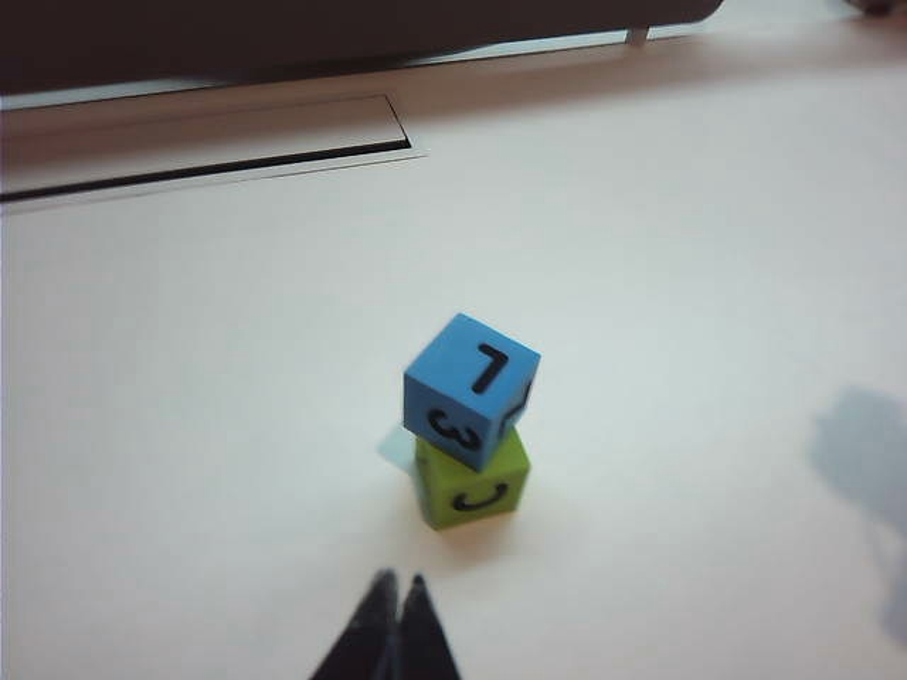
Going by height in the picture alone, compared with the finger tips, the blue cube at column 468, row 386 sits higher.
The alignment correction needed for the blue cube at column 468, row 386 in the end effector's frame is 9 mm to the right and 87 mm down.
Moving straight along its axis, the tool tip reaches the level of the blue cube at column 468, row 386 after 193 mm.
